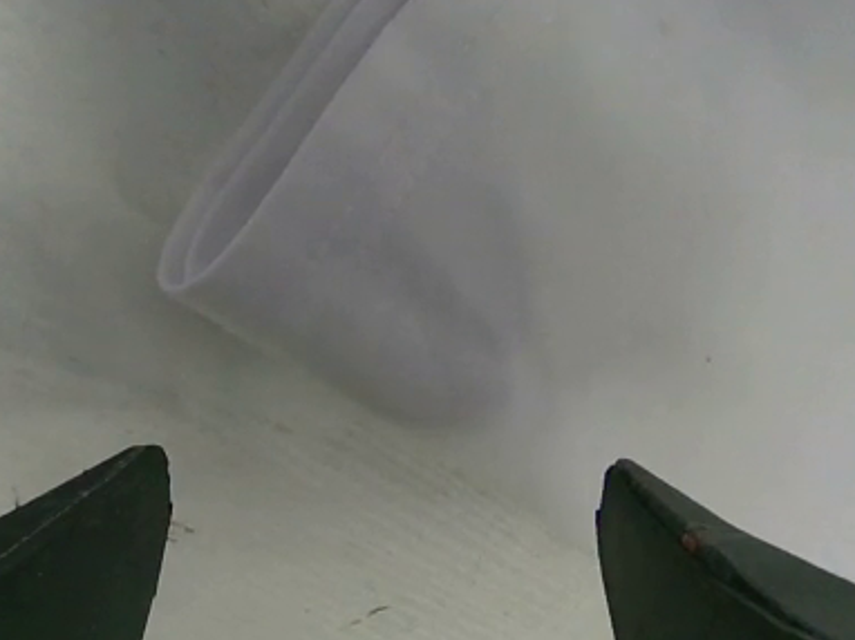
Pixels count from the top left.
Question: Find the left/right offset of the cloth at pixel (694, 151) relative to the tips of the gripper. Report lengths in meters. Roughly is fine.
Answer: 0.05 meters to the right.

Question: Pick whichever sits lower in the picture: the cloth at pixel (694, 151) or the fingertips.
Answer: The fingertips.

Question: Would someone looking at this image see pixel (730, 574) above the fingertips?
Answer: No.

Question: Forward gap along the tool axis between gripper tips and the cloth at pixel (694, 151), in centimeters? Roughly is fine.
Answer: 4 centimeters.

